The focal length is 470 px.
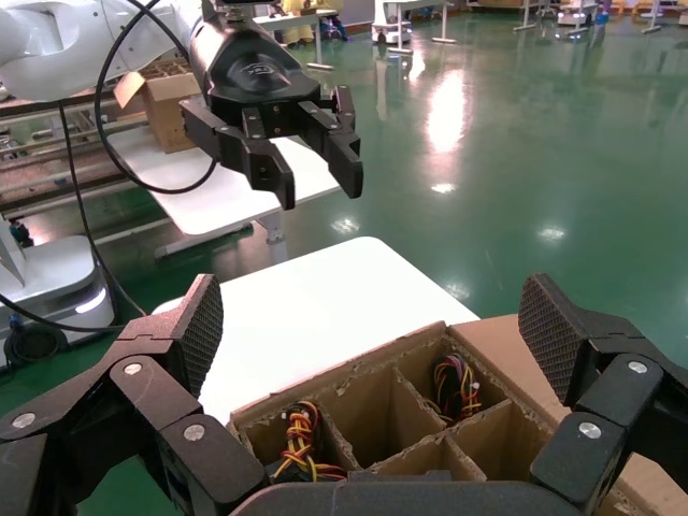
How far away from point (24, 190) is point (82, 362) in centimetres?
90.0

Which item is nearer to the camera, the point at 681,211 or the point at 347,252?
the point at 347,252

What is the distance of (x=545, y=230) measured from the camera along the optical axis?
2.376m

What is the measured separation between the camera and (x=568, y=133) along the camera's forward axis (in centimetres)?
346.4

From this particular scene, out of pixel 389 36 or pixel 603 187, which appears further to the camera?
pixel 389 36

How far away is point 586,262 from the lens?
7.011 feet

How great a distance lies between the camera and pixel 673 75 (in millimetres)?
4655

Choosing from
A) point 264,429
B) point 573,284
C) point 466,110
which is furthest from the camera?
point 466,110

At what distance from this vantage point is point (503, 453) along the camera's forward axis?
1.573 ft

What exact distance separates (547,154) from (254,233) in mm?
2047

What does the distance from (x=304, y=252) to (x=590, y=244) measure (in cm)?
138.5

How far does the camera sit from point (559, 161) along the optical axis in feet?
10.042

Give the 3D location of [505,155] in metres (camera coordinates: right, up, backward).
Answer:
(1.098, 0.696, -3.193)

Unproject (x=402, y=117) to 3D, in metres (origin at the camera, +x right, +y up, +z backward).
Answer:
(0.495, 1.184, -3.976)

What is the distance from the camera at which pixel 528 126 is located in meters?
3.647

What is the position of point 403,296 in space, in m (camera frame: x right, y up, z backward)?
(0.132, -0.085, -1.040)

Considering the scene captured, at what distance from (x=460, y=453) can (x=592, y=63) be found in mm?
5929

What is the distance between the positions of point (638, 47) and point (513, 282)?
5.396m

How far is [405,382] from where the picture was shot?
18.86 inches

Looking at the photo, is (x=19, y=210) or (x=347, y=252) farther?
(x=19, y=210)

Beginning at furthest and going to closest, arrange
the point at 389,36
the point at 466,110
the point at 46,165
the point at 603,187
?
the point at 389,36 > the point at 466,110 > the point at 603,187 > the point at 46,165

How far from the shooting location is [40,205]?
7.024 feet

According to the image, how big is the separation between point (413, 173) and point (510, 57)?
3.552 m
